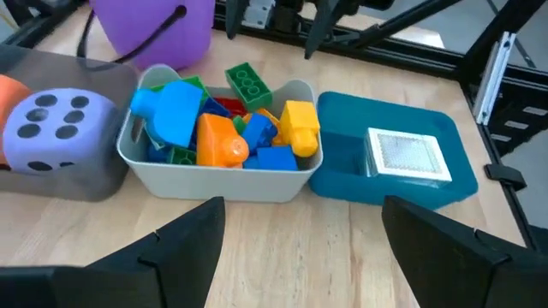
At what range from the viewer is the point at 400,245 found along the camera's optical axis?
9.3 cm

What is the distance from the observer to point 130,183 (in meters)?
0.317

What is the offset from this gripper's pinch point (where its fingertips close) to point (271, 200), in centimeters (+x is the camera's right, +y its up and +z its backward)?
(-1.6, -3.2, -21.5)

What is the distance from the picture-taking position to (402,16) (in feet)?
1.509

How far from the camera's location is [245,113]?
360mm

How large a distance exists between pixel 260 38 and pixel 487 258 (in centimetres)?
52.0

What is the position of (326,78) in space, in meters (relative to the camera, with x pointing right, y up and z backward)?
(0.087, 0.136, -0.479)

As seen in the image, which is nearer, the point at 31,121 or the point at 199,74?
the point at 31,121

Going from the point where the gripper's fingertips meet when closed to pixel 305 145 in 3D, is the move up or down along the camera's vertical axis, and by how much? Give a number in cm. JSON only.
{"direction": "up", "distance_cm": 3.0}

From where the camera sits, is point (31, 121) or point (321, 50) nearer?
point (31, 121)

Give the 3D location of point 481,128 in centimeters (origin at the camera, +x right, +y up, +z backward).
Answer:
(34.9, 4.7, -46.6)

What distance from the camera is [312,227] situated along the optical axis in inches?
12.60

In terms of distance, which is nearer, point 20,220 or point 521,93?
point 20,220

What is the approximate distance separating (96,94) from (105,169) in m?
0.077

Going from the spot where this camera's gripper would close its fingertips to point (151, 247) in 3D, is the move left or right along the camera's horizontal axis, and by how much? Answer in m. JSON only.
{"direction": "left", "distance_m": 0.040}

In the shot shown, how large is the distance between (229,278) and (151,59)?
313mm

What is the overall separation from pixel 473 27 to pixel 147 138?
2858 mm

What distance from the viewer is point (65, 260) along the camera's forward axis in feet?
0.865

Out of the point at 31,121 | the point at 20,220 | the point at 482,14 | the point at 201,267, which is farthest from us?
the point at 482,14

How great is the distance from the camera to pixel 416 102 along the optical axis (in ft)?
1.570

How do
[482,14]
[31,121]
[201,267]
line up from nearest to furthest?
[201,267], [31,121], [482,14]

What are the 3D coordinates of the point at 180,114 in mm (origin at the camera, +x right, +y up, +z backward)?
(-95, 42, -273)

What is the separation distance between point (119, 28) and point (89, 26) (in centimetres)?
14.6

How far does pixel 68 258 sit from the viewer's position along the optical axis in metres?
0.265

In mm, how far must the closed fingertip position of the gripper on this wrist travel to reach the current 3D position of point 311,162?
184

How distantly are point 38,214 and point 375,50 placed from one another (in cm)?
55.9

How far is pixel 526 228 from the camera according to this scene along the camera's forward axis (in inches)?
14.22
